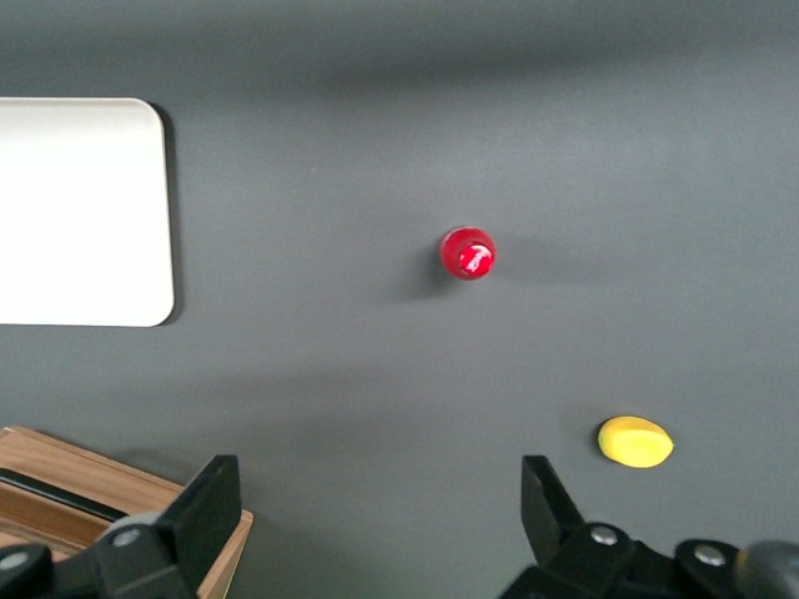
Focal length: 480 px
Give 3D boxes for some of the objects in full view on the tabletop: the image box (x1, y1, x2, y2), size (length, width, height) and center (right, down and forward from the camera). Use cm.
red bottle: [439, 227, 496, 281]; [4.3, 4.2, 18.4]; [6.2, -4.9, 48.3] cm
yellow lemon: [598, 416, 674, 468]; [8.1, 5.6, 3.8]; [28.4, 17.1, 58.2] cm

